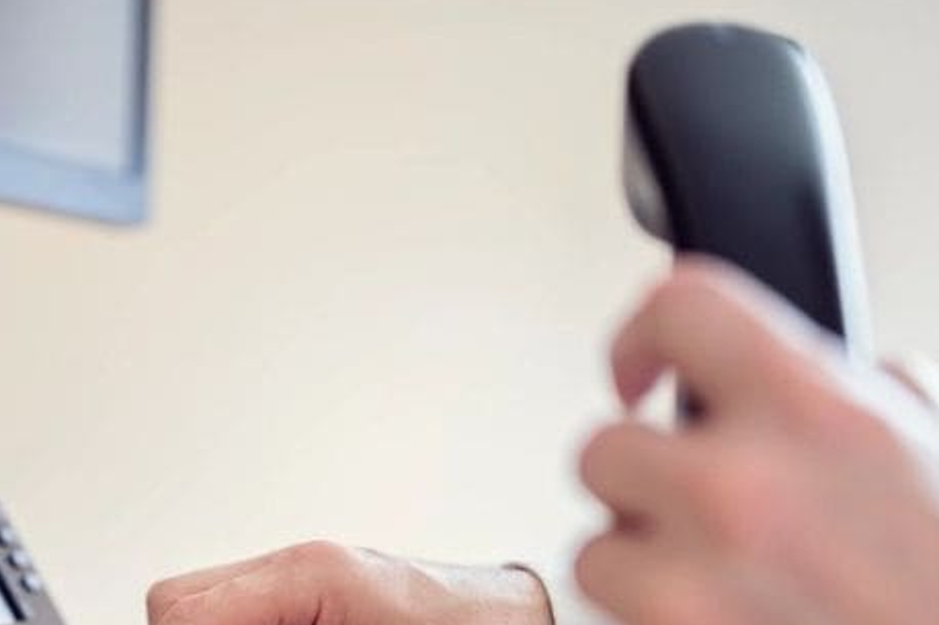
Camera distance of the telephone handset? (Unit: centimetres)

~68.8 centimetres

